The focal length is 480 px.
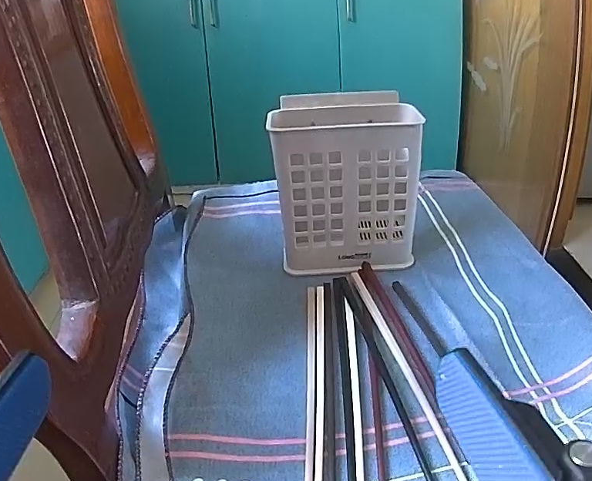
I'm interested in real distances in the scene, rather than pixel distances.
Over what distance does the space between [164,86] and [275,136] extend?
1.170 metres

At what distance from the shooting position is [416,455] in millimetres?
290

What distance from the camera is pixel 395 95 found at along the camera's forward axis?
466mm

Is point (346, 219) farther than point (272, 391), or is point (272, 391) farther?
point (346, 219)

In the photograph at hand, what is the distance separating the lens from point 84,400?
0.241 m

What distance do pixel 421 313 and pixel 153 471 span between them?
0.265 m

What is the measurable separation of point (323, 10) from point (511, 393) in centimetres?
131.1

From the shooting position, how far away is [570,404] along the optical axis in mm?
302

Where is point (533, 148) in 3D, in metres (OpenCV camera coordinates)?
(0.620, -0.228, 1.098)

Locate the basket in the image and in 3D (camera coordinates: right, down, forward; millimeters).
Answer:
(344,182), at (46, -54, 437)

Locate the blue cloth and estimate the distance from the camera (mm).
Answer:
(247, 388), 348 mm

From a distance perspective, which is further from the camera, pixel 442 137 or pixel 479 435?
pixel 442 137

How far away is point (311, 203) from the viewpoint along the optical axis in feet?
1.468

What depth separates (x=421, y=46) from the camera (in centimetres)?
141.3

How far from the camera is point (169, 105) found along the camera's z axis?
1.467m

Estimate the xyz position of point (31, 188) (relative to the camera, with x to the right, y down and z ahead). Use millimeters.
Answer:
(-169, -33, 270)

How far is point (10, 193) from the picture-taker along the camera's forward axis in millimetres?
978

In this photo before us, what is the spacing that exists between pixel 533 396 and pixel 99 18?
549 millimetres

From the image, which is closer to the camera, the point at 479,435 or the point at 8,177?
the point at 479,435
